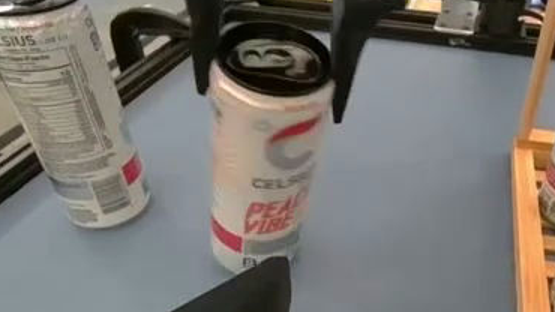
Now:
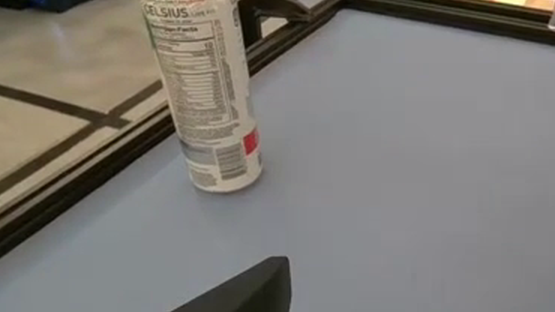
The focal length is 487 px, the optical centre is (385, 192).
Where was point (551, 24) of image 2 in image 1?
[437, 25]
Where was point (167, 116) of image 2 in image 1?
[34, 150]
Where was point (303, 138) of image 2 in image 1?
[194, 160]
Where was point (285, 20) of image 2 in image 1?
[168, 37]
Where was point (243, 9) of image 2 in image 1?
[118, 29]
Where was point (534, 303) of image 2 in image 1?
[436, 300]
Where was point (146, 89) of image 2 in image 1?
hidden
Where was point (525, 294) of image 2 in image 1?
[427, 292]
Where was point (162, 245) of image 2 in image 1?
[39, 293]
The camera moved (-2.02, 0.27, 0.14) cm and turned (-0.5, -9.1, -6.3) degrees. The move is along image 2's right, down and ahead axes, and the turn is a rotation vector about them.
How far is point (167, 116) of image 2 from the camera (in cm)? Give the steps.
Match in image 1: (34, 150)
Lens distortion: small
Without the rotation = (34, 150) rotated by (0.5, 9.1, 6.3) degrees = (146, 119)
Shift in x = 146 - 167 = -21 px
Pixels from centre = 146 - 385 = -239 px
Depth = (focal length × move right - pixels from centre × move ahead) / shift = (487 × (-2.02) - (-239) × 0.14) / (-21) = (-983.74 - (-33.46)) / (-21) = -950.28 / (-21) = 45.3 cm
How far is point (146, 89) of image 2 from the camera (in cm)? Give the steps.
Match in image 1: hidden, so can't triangulate
Depth ≈ 223.0 cm
